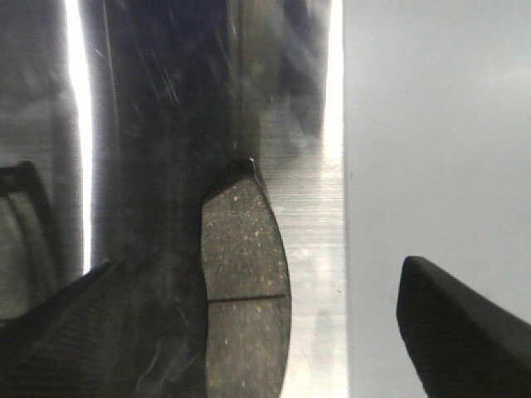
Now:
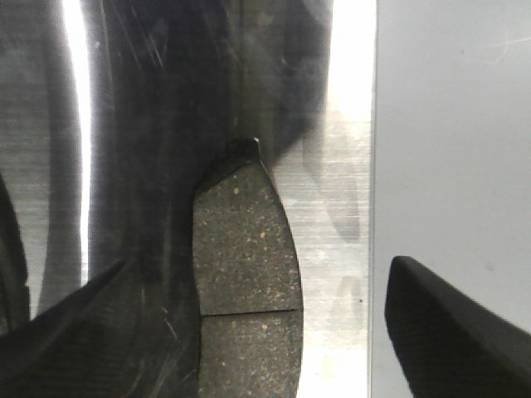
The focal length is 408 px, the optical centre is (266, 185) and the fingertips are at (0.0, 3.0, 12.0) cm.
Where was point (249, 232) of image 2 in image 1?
[246, 231]
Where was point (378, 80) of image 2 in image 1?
[348, 113]
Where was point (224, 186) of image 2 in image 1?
[226, 195]
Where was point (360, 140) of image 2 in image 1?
[334, 159]
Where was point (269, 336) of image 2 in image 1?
[263, 317]
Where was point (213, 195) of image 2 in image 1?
[218, 202]
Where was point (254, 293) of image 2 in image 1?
[250, 281]
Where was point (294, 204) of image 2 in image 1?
[282, 211]
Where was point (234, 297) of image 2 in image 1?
[234, 284]
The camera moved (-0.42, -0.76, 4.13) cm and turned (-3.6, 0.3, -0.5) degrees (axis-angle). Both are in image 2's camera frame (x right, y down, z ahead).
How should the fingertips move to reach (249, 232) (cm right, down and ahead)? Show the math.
In image 1: (246, 231)
Lens distortion: small
Corrected for the turn = (246, 231) rotated by (3.6, -0.3, 0.5) degrees = (244, 205)
Parallax in y = 205 - 232 = -27 px
Pixels from centre = 205 - 185 = 20 px
Depth = (focal length * move down - pixels from centre * move ahead) / parallax = (408 * (-0.76) - 20 * 4.13) / (-27) = (-310.08 - 82.6) / (-27) = -392.68 / (-27) = 14.5 cm
Right of the camera = (x - centre x) * depth / focal length = (249 - 266) * 14.5 / 408 = -0.6 cm
Down from the camera = (y - centre y) * depth / focal length = (232 - 185) * 14.5 / 408 = 1.7 cm
Offset = (right, down, depth) - fingertips = (-0.6, 1.7, 14.5) - (0.0, 3.0, 12.0) = (-0.6, -1.3, 2.5) cm
If I closed now, would that point be between the fingertips? no
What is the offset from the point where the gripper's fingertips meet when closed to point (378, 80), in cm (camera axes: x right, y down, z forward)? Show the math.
In image 1: (348, 113)
Lens distortion: small
Corrected for the turn = (348, 113) rotated by (3.6, -0.3, 0.5) degrees = (348, 87)
Parallax in x = 348 - 378 = -30 px
Pixels from centre = 348 - 266 = 82 px
Depth = (focal length * move right - pixels from centre * move ahead) / parallax = (408 * (-0.42) - 82 * 4.13) / (-30) = (-171.36 - 338.66) / (-30) = -510.02 / (-30) = 17.0 cm
Right of the camera = (x - centre x) * depth / focal length = (378 - 266) * 17.0 / 408 = 4.7 cm
Down from the camera = (y - centre y) * depth / focal length = (80 - 185) * 17.0 / 408 = -4.4 cm
Offset = (right, down, depth) - fingertips = (4.7, -4.4, 17.0) - (0.0, 3.0, 12.0) = (4.7, -7.4, 5.0) cm
If I closed now, would that point be between the fingertips? no
